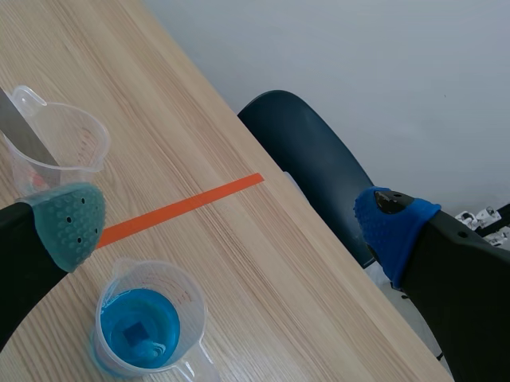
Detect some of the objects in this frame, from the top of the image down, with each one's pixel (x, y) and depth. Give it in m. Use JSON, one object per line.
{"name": "dark teal chair", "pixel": [300, 142], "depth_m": 0.691}
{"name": "clear plastic measuring cup", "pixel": [79, 144], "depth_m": 0.375}
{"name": "orange tape strip", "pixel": [114, 233], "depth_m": 0.376}
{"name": "clear plastic measuring cup", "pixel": [190, 358], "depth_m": 0.269}

